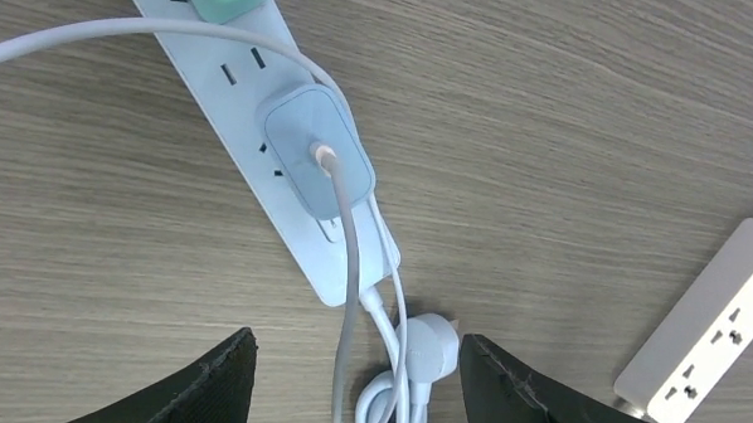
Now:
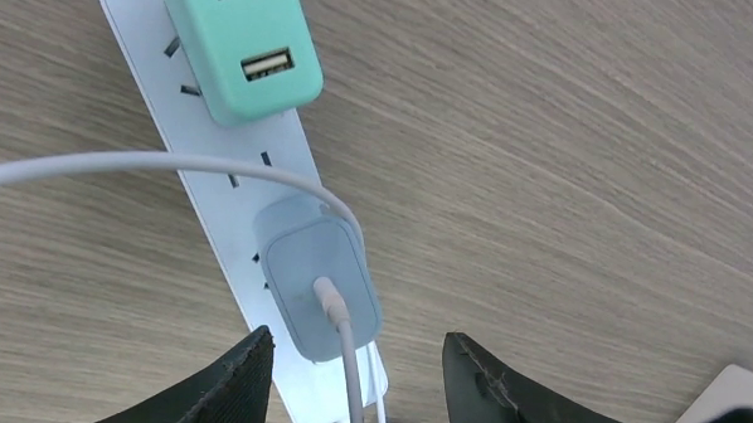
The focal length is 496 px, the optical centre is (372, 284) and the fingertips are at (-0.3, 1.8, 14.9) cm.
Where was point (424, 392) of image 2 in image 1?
[440, 269]
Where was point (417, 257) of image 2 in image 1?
[414, 140]
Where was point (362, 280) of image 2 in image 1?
[351, 140]
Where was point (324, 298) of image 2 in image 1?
[317, 153]
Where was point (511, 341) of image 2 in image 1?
[517, 213]
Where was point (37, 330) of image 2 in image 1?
[89, 242]
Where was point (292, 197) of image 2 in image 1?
[285, 86]
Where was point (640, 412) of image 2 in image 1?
[656, 273]
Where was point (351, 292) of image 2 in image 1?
[342, 151]
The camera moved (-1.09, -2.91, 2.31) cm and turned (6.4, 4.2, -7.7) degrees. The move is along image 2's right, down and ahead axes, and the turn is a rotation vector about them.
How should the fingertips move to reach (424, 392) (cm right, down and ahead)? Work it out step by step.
Same point in image 1: (440, 269)
Lens distortion: small
With the camera's turn undone = (440, 269) rotated by (-6.4, -4.2, 7.7) degrees = (401, 331)
Shift in y = 331 − 392 = -61 px
Pixels from centre = 331 − 284 = 47 px
Depth = (focal length × move down − pixels from centre × move ahead) ÷ shift = (496 × (-2.91) − 47 × 2.31) ÷ (-61) = (-1443.36 − 108.57) ÷ (-61) = -1551.93 ÷ (-61) = 25.4 cm
Right of the camera = (x − centre x) × depth ÷ focal length = (424 − 372) × 25.4 ÷ 496 = 2.7 cm
Down from the camera = (y − centre y) × depth ÷ focal length = (392 − 284) × 25.4 ÷ 496 = 5.5 cm
From the fingertips = (right, down, depth) − fingertips = (2.7, 5.5, 25.4) − (-0.3, 1.8, 14.9) = (3.0, 3.7, 10.5) cm
Between the fingers? no
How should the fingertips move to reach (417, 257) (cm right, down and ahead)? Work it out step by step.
Same point in image 1: (414, 140)
Lens distortion: small
With the camera's turn undone = (414, 140) rotated by (-6.4, -4.2, 7.7) degrees = (392, 203)
Shift in y = 203 − 257 = -54 px
Pixels from centre = 203 − 284 = -81 px
Depth = (focal length × move down − pixels from centre × move ahead) ÷ shift = (496 × (-2.91) − (-81) × 2.31) ÷ (-54) = (-1443.36 − (-187.11)) ÷ (-54) = -1256.25 ÷ (-54) = 23.3 cm
Right of the camera = (x − centre x) × depth ÷ focal length = (417 − 372) × 23.3 ÷ 496 = 2.1 cm
Down from the camera = (y − centre y) × depth ÷ focal length = (257 − 284) × 23.3 ÷ 496 = -1.3 cm
From the fingertips = (right, down, depth) − fingertips = (2.1, -1.3, 23.3) − (-0.3, 1.8, 14.9) = (2.4, -3.1, 8.4) cm
Between the fingers? no
